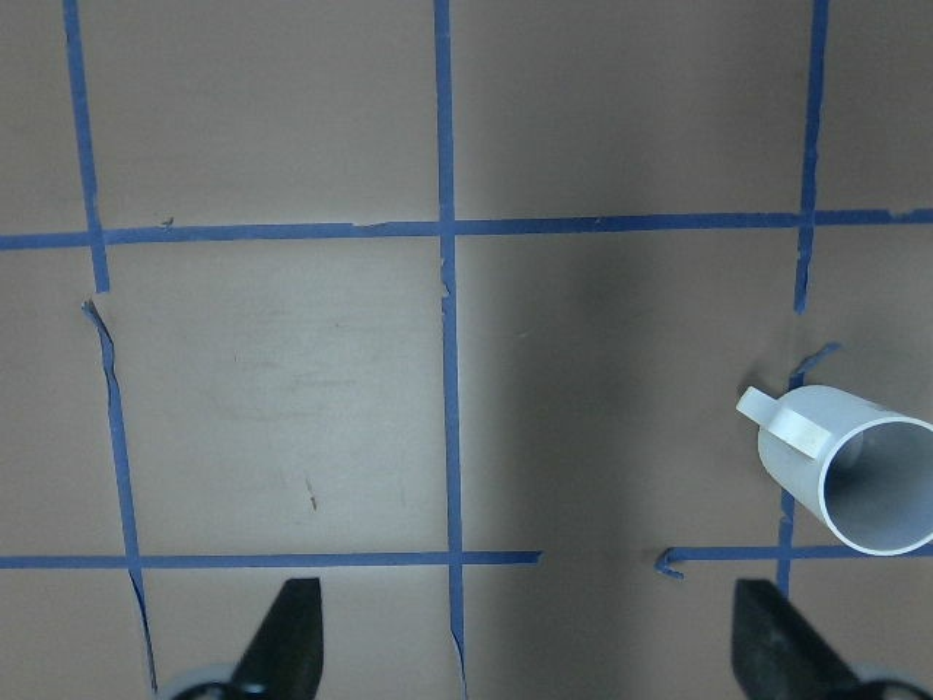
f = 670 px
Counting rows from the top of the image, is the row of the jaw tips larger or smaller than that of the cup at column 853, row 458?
The row number is larger for the jaw tips.
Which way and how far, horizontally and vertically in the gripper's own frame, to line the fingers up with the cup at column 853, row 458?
It's 25.7 centimetres right and 5.0 centimetres down.
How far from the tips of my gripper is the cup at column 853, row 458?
40.5 centimetres, roughly.
